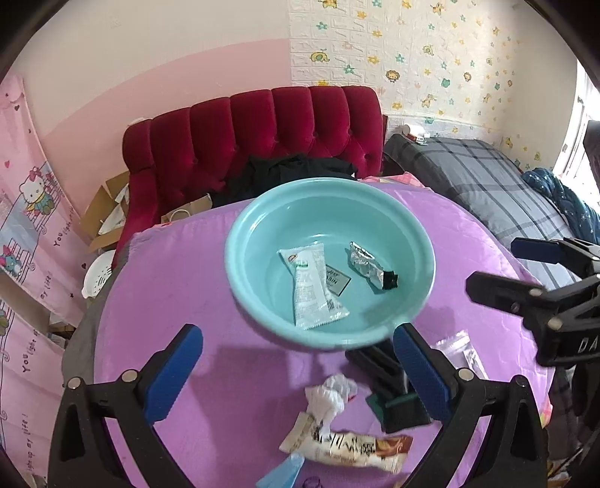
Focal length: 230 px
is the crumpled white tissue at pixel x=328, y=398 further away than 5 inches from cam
Yes
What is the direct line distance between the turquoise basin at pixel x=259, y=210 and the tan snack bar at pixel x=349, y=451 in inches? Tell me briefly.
approx 13.5 inches
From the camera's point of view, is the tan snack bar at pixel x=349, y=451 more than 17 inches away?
No
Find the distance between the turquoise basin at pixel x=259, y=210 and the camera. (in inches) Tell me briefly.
That's 13.2 inches.
